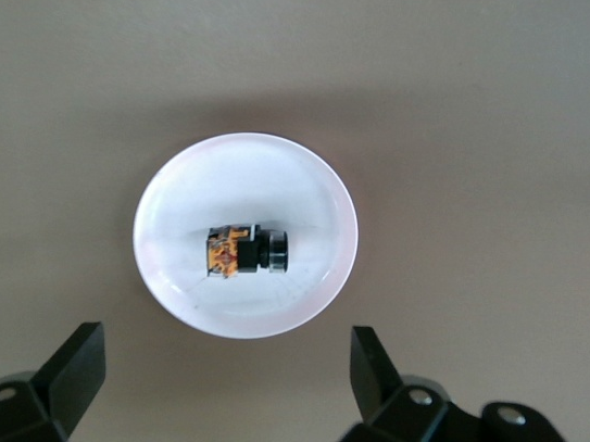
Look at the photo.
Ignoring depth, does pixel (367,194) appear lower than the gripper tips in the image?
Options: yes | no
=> no
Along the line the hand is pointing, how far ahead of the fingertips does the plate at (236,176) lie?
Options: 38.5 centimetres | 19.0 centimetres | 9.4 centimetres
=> 19.0 centimetres
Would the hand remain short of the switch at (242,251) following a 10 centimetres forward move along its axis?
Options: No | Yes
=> Yes
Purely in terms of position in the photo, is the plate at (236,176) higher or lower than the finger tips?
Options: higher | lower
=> higher
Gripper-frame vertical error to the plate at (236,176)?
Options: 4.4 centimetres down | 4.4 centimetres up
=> 4.4 centimetres up
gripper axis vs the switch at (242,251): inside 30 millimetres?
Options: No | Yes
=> Yes
